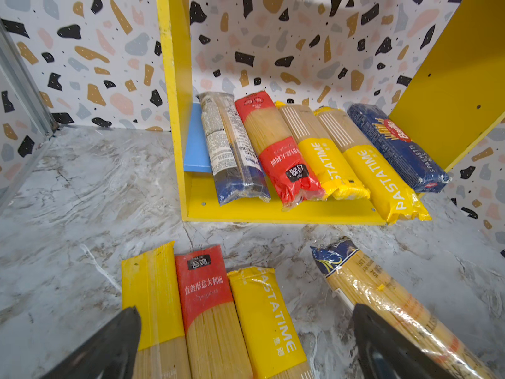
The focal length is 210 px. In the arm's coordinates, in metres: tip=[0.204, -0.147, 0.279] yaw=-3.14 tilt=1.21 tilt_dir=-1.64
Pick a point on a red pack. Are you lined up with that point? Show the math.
Red pack: at (204, 295)
Going straight down, the gripper lands: below the picture
Gap right in the picture ≈ -0.021 m
Gap up in the picture ≈ 0.096 m
Picture right, in the arm's axes = (cos(yaw), sin(yaw)) = (cos(-3.14), sin(-3.14)) = (-1.000, -0.002)
Picture up, in the arm's axes = (-sin(yaw), cos(yaw)) = (0.002, -1.000)
Move = gap right × picture right + gap up × picture up = -0.021 × (-1.000, -0.002) + 0.096 × (0.002, -1.000) = (0.021, -0.096) m
Goal = tip + move = (0.204, -0.147) + (0.021, -0.096) = (0.225, -0.243) m
Distance to move = √(0.021² + (-0.096)²) = 0.098 m
Lined up (within 0.02 m)? 0.098 ≥ 0.02, so no
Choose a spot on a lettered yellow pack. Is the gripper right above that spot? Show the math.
Lettered yellow pack: at (263, 312)
Going straight down, the gripper lands: below the picture
Gap right in the picture ≈ 0.072 m
Gap up in the picture ≈ 0.078 m
Picture right, in the arm's axes = (cos(yaw), sin(yaw)) = (cos(-3.14), sin(-3.14)) = (-1.000, -0.002)
Picture up, in the arm's axes = (-sin(yaw), cos(yaw)) = (0.002, -1.000)
Move = gap right × picture right + gap up × picture up = 0.072 × (-1.000, -0.002) + 0.078 × (0.002, -1.000) = (-0.072, -0.078) m
Goal = tip + move = (0.204, -0.147) + (-0.072, -0.078) = (0.132, -0.225) m
Distance to move = √((-0.072)² + (-0.078)²) = 0.106 m
Lined up (within 0.02 m)? 0.106 ≥ 0.02, so no
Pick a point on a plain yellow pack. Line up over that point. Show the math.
Plain yellow pack: at (152, 288)
Going straight down, the gripper lands: below the picture
Gap right in the picture ≈ -0.102 m
Gap up in the picture ≈ 0.103 m
Picture right, in the arm's axes = (cos(yaw), sin(yaw)) = (cos(-3.14), sin(-3.14)) = (-1.000, -0.002)
Picture up, in the arm's axes = (-sin(yaw), cos(yaw)) = (0.002, -1.000)
Move = gap right × picture right + gap up × picture up = -0.102 × (-1.000, -0.002) + 0.103 × (0.002, -1.000) = (0.102, -0.103) m
Goal = tip + move = (0.204, -0.147) + (0.102, -0.103) = (0.306, -0.250) m
Distance to move = √(0.102² + (-0.103)²) = 0.145 m
Already lined up (within 0.02 m)? 0.145 ≥ 0.02, so no
